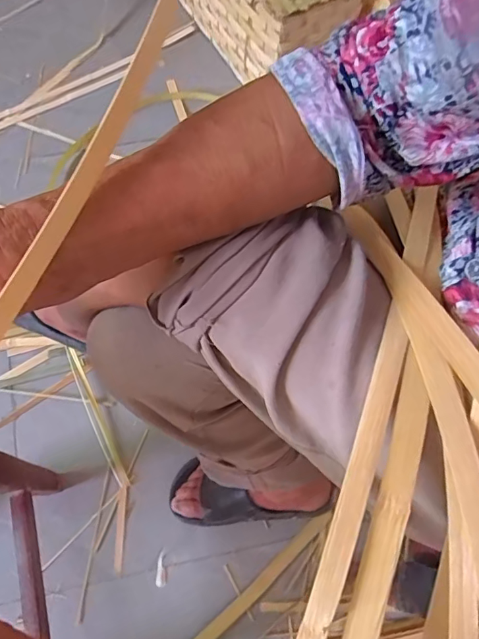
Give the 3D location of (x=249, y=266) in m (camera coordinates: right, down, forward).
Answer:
(0.005, -0.031, 0.292)

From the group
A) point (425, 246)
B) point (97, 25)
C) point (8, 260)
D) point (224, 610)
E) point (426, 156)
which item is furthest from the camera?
point (97, 25)

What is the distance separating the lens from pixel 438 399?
278mm

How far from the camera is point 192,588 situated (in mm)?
642

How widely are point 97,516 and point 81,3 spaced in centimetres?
114.9

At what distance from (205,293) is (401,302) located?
0.123m

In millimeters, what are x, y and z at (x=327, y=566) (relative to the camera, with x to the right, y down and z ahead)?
(45, 129, 236)

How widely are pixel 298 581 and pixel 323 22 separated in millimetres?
934

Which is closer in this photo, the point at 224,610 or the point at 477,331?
the point at 477,331

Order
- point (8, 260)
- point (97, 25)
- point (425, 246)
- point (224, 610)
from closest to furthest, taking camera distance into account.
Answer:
point (8, 260), point (425, 246), point (224, 610), point (97, 25)

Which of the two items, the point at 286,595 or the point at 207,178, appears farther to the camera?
the point at 286,595

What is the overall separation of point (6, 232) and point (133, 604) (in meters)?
0.607

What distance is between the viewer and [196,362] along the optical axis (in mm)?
375

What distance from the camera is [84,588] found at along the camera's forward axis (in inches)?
24.65

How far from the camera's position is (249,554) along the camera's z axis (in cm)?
67.1

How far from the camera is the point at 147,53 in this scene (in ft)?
3.827

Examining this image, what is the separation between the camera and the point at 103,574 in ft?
2.092

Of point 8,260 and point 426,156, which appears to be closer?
point 8,260

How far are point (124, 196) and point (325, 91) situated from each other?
0.117 meters

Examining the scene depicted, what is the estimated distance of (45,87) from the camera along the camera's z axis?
102.3 centimetres

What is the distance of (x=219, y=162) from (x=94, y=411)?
0.582m

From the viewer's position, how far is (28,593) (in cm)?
46.8

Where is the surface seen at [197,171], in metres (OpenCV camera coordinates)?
(-0.024, -0.077, 0.255)
